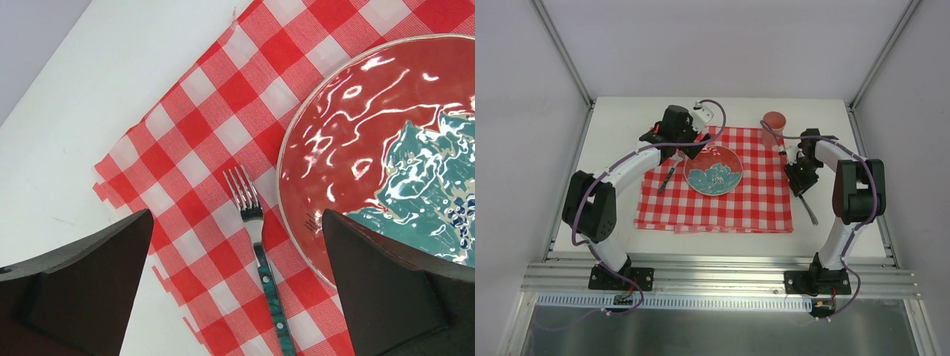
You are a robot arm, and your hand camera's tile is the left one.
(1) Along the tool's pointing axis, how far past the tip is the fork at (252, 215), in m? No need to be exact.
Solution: 0.08
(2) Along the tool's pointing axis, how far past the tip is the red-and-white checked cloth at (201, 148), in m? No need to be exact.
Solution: 0.14
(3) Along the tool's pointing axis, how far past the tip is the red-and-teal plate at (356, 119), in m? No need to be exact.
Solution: 0.12
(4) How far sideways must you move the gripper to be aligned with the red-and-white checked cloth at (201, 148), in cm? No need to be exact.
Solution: left 4
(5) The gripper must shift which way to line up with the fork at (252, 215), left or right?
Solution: right
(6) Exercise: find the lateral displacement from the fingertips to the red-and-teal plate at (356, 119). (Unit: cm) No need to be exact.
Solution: right 10
